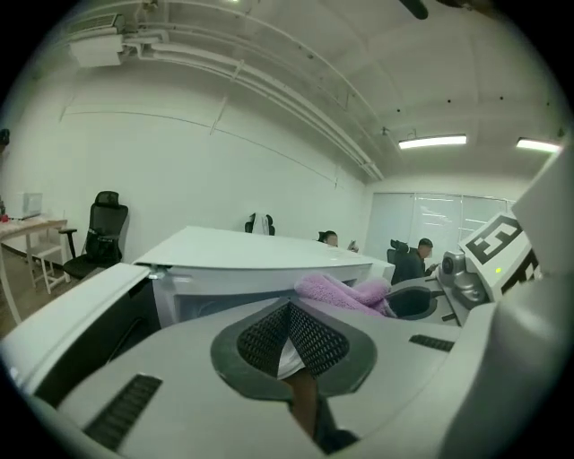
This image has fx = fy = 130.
the surface at column 211, row 175 depth (cm) = 149
sensor-to-surface at column 307, row 107 distance (cm) = 146
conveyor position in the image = No conveyor in view.
